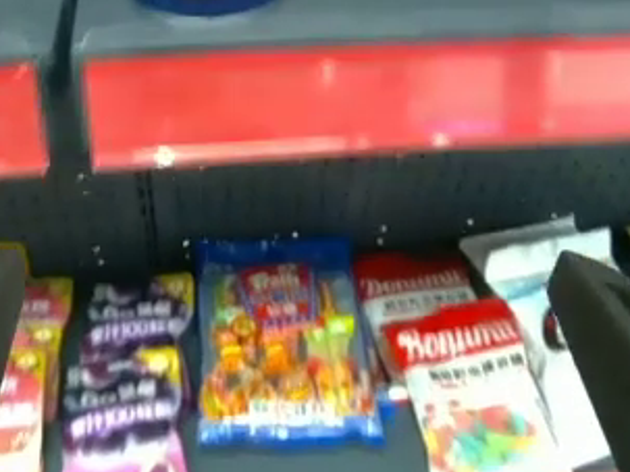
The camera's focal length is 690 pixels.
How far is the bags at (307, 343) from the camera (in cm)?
63.7
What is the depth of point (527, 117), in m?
0.274
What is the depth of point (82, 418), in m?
0.603
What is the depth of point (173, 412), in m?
0.605
